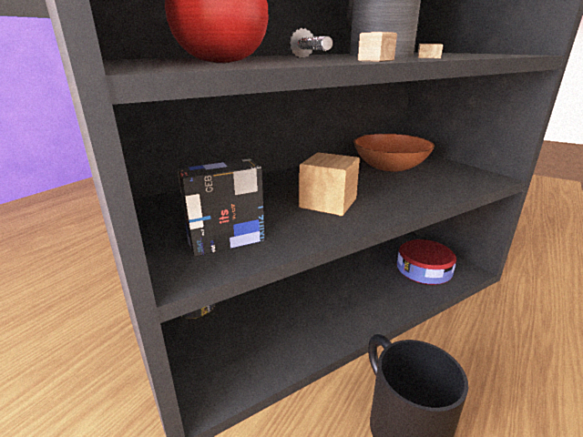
Q1. Can you tell how far the mug located at (419, 385) is from the camera in meters? No need to be exact. Use a full sentence.
A1. The range from the camera to the mug located at (419, 385) is 0.37 m.

Q2. Is the box located at (222, 205) at a shallower depth than the spot at pixel (484, 133)? (yes/no)
A2. Yes.

Q3. Find the distance between the can located at (426, 261) and the camera. In meters, please. No need to be exact. Use a full sentence.
A3. Along the camera's viewing axis, the can located at (426, 261) is 0.53 m out.

